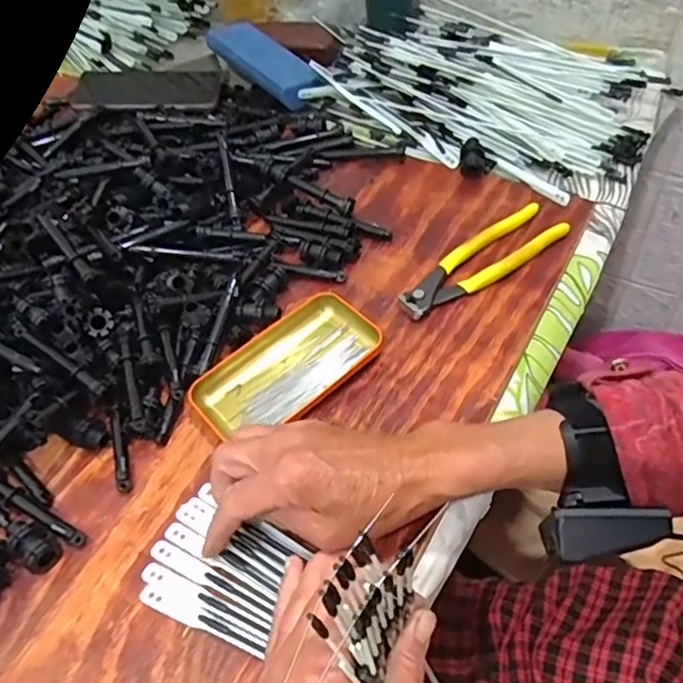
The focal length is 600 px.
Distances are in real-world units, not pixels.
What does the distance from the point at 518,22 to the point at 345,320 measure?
20.04 inches

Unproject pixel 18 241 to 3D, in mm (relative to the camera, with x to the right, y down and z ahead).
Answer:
(-280, -87, 517)

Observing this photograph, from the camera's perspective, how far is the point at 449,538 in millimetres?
391

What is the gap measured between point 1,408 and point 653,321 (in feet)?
3.090

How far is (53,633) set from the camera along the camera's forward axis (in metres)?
0.370

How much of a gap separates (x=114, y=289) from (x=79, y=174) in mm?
169

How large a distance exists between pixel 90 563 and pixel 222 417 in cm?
12.9

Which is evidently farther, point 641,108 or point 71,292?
point 641,108

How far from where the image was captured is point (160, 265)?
1.726 feet

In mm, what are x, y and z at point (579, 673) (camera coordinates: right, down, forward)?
(185, 258, 462)

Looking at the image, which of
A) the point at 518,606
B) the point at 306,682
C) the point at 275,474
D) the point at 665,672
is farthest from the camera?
the point at 518,606

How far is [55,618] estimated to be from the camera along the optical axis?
37.5 cm

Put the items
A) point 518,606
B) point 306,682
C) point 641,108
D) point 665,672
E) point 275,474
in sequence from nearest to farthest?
1. point 306,682
2. point 275,474
3. point 665,672
4. point 518,606
5. point 641,108

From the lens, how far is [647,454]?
12.99 inches

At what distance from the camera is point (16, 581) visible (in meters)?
0.391

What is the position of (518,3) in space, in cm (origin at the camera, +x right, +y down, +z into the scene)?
(21.6, -41.3, 72.8)

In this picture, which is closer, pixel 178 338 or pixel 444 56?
pixel 178 338

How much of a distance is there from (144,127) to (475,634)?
0.593 metres

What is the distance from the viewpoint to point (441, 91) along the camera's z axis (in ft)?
2.047

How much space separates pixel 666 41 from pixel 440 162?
12.24 inches

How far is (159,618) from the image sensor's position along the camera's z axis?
364 millimetres

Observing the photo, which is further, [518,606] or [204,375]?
[518,606]

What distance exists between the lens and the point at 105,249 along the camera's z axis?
1.679 ft
